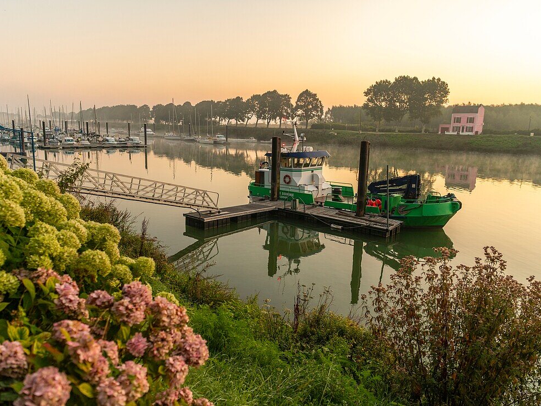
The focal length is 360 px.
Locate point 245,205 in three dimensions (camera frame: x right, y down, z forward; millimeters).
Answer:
(-1584, 173, 22004)

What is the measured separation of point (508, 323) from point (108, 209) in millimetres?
14052

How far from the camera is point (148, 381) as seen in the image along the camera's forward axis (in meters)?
2.34

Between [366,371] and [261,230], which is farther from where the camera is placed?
[261,230]

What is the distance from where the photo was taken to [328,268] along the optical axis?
1426 cm

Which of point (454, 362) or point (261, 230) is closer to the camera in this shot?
point (454, 362)

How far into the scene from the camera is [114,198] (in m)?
17.5

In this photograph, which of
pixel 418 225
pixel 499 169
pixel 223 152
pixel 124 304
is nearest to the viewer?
pixel 124 304

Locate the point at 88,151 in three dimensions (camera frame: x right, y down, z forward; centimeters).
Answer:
(-3402, -963, 6596)

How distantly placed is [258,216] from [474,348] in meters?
16.8

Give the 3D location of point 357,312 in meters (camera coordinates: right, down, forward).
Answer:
(2.57, 3.23, 10.73)

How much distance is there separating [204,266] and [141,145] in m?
70.9

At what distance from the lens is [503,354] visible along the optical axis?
4650 mm

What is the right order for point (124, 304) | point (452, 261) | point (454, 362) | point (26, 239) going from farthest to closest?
point (452, 261) → point (454, 362) → point (26, 239) → point (124, 304)

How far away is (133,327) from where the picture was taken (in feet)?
8.33

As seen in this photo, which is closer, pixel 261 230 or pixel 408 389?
pixel 408 389

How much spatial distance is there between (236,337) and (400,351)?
2.63 meters

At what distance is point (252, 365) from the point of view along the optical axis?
550 centimetres

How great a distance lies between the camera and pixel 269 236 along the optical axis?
18557 millimetres

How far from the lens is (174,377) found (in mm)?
2321

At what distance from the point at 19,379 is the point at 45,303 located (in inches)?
26.1

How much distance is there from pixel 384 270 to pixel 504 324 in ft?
32.7

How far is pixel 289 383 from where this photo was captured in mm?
5032
